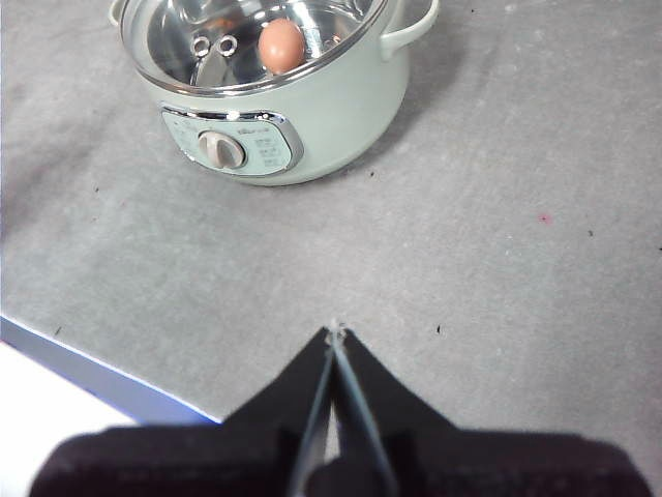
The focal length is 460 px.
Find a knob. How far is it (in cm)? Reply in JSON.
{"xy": [221, 149], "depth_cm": 37.9}
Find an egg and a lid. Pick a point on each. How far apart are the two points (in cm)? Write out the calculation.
Egg: pixel (281, 46), depth ≈ 42.1 cm
Lid: pixel (193, 47), depth ≈ 44.4 cm
Difference across the image ≈ 8.7 cm
Depth difference = 44.4 - 42.1 = 2.3 cm
Total distance = sqrt(difference across the image^2 + depth difference^2) = sqrt(8.7^2 + 2.3^2) = 9.0 cm
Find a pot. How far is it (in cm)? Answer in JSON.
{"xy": [261, 126], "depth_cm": 35.9}
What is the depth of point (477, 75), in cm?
47.8
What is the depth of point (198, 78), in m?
0.45
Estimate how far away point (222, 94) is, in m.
0.35
